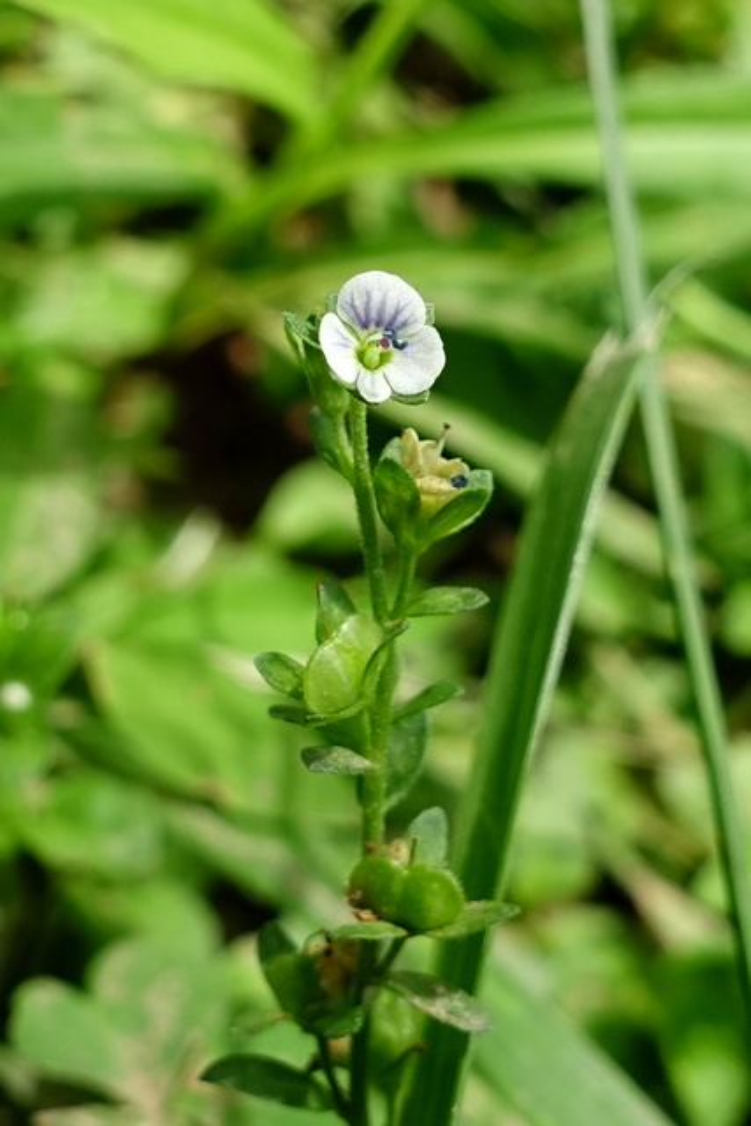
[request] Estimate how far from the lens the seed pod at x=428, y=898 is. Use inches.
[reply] around 4.1 in
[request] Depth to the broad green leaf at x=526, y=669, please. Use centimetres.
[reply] around 11.9 cm
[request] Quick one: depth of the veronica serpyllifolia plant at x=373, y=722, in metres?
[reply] around 0.105 m
